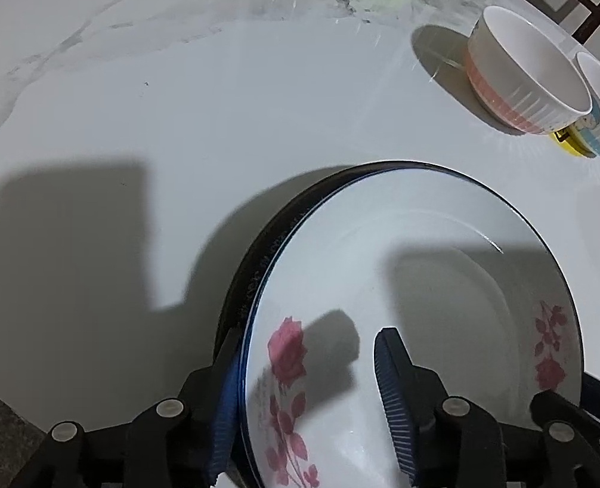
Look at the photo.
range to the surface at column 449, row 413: 7 cm
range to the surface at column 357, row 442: 14 cm
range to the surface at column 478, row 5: 35 cm
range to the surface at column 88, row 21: 21 cm
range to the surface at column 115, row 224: 16 cm
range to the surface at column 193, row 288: 16 cm
